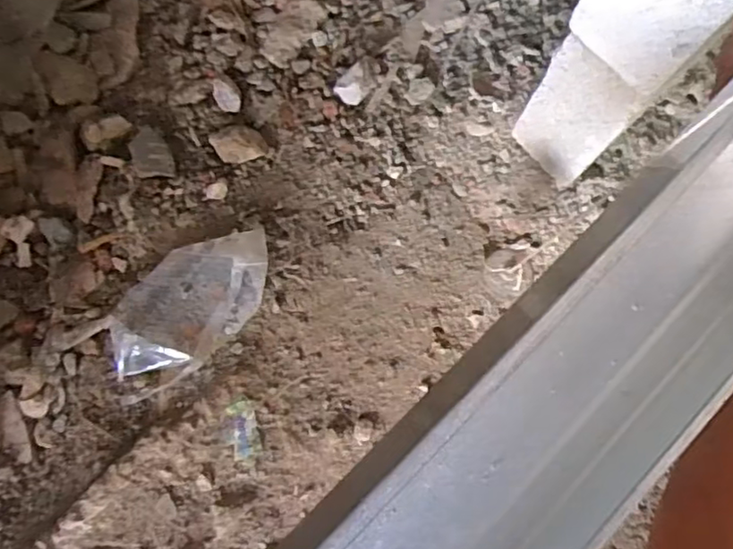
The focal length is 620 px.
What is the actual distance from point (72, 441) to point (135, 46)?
41.0cm

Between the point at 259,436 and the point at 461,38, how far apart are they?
0.426 meters

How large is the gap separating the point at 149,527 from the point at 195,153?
0.353 meters

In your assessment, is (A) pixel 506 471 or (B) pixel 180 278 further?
(B) pixel 180 278

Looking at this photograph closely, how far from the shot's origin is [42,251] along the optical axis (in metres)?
0.613

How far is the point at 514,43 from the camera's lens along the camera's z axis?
1.979ft

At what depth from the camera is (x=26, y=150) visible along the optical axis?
2.062 ft

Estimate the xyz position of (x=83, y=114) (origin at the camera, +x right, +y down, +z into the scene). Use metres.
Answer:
(-0.290, -0.165, 0.635)

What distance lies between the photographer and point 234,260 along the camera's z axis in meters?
0.587

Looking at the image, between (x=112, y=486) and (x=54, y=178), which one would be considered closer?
(x=112, y=486)

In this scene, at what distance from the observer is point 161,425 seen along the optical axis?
0.557 metres

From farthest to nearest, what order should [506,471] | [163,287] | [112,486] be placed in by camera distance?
[163,287] > [112,486] > [506,471]

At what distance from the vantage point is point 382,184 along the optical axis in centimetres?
60.0

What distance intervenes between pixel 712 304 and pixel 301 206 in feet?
1.326

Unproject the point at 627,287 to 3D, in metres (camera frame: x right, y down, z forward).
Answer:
(0.113, 0.006, 0.272)

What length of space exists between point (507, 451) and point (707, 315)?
11.0 cm

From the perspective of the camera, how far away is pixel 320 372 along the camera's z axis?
574mm

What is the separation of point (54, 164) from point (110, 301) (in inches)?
6.06

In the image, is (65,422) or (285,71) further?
(285,71)

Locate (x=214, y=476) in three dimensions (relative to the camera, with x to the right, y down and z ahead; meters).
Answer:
(-0.133, 0.176, 0.548)

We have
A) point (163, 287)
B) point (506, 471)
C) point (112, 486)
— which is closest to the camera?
point (506, 471)

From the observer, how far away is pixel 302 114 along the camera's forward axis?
0.628 m

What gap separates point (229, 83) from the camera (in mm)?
643
